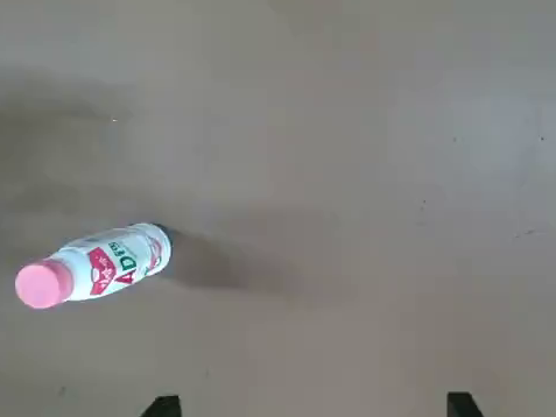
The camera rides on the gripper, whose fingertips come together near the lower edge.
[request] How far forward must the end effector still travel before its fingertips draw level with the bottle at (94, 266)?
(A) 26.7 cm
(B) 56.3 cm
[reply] A
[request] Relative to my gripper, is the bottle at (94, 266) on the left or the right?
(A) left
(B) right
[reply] A
